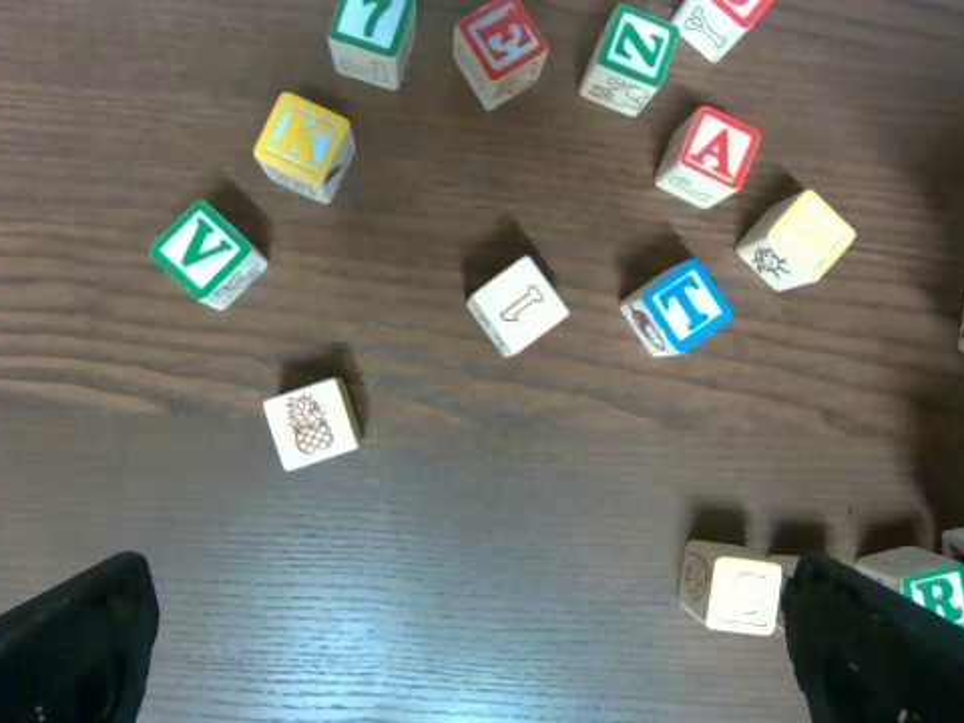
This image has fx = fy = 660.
[request] In pixel coordinates with the origin at the top-left and y increasing downward, which has the larger y value: the white picture cube at (515, 304) or the red-faced cube at (707, 161)?
[reply] the white picture cube
[request] In pixel coordinates where y counts downward from the top row, which of the red-faced cube at (707, 161) or the white picture cube at (515, 304) has the larger y value?
[reply] the white picture cube
[request] From the camera's view, to catch the white picture cube at (515, 304) before it topples sideways into the red-faced cube at (707, 161), put the support on its left or right side?
[reply] right
[request] After a horizontal flip of this photo, the yellow-faced cube at (796, 242) would be on which side of the gripper: left or right?
[reply] left
[request] In the camera image, the yellow-faced cube at (796, 242) is present on which side of the white picture cube at (515, 304): right or left?
[reply] right
